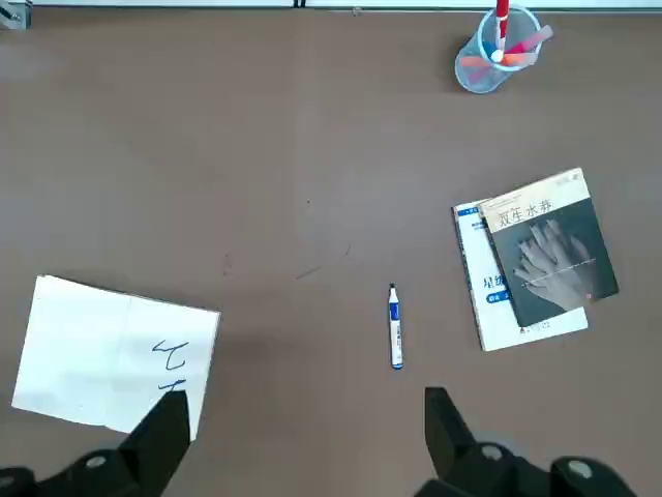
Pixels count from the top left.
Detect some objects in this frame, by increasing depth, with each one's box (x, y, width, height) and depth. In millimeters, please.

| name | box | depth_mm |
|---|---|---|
| pink marker | [469, 25, 84, 60] | 533 |
| orange marker | [503, 53, 35, 13] | 545 |
| clear blue plastic cup | [455, 5, 86, 89] | 555 |
| book with hand cover | [480, 168, 139, 158] | 622 |
| white paper sheet | [12, 276, 208, 164] | 627 |
| blue and white marker | [389, 283, 14, 87] | 639 |
| white and blue book | [453, 201, 135, 150] | 640 |

